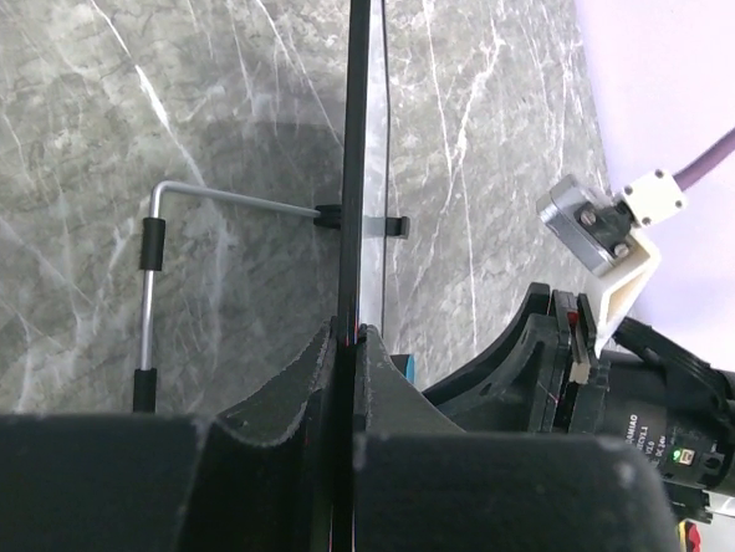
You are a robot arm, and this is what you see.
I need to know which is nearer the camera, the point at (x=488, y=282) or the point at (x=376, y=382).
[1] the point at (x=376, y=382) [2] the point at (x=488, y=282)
[1] the point at (x=376, y=382)
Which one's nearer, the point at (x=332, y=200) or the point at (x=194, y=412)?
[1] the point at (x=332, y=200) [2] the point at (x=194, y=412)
[2] the point at (x=194, y=412)
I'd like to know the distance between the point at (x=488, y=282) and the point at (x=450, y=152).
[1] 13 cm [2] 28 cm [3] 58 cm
[1] 13 cm
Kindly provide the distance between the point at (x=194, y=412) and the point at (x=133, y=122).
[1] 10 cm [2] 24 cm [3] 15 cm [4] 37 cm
[3] 15 cm
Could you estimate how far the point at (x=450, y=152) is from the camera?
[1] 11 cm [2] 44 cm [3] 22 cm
[2] 44 cm
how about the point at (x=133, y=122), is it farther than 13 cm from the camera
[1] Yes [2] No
[1] Yes
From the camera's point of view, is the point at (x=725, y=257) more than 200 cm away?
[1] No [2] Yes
[1] No
